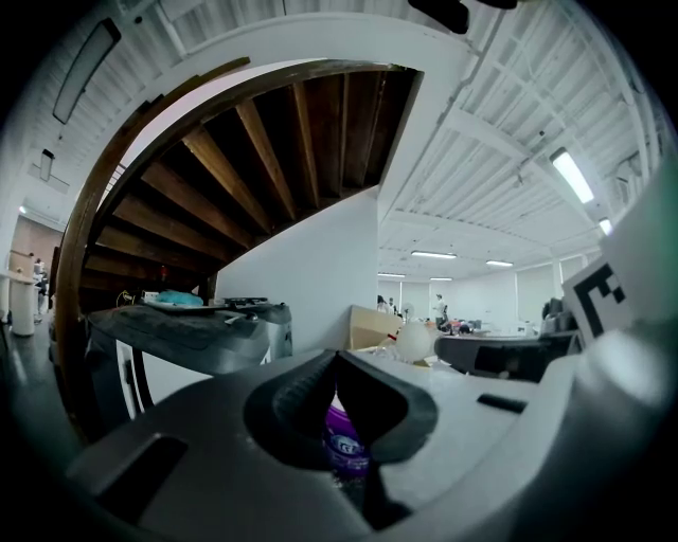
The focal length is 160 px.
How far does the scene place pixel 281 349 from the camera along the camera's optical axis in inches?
39.09

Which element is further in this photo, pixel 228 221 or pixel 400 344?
pixel 228 221

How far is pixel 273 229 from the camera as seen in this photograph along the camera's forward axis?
1.524m

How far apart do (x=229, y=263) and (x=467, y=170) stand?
9.066ft

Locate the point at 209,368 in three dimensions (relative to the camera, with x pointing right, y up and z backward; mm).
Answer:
(-291, -224, -273)

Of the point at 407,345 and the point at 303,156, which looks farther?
the point at 303,156

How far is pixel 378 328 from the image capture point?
137.4 cm

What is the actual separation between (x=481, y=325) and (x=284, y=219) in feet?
22.210

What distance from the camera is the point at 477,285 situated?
486.7 cm

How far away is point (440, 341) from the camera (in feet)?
0.474

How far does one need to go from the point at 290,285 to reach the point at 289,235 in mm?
506

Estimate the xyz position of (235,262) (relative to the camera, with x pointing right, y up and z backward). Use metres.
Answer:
(-1.057, 0.095, -1.512)

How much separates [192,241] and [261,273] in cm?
69.5

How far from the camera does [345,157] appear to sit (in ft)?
3.992

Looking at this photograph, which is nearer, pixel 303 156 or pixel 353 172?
pixel 303 156

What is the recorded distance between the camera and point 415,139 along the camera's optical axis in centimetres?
92.8

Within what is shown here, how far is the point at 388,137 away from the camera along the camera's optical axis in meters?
1.109

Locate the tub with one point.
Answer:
[344, 444]
